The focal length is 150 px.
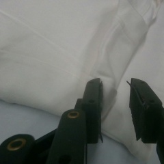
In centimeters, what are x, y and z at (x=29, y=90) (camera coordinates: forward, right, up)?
(10.8, -3.6, -0.6)

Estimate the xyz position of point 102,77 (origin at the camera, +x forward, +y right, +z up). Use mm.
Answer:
(105, 15, 3)

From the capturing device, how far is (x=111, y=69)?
0.12 m

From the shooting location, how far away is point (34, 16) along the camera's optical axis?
0.15m

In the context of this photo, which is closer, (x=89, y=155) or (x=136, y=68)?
(x=89, y=155)

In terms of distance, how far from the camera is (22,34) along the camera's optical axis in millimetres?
112

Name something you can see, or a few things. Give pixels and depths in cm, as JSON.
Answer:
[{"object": "shirt", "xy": [41, 51], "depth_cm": 12.2}]

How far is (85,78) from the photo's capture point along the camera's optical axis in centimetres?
10.5

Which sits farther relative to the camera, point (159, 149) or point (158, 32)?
point (158, 32)

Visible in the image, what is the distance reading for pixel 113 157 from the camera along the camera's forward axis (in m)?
0.10

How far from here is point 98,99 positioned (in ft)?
0.25

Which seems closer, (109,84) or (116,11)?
(109,84)

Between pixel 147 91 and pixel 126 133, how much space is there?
42 millimetres

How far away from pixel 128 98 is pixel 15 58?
81 mm

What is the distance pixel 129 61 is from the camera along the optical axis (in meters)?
0.14

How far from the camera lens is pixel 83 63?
0.12 meters

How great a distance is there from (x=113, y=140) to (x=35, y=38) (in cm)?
9.7
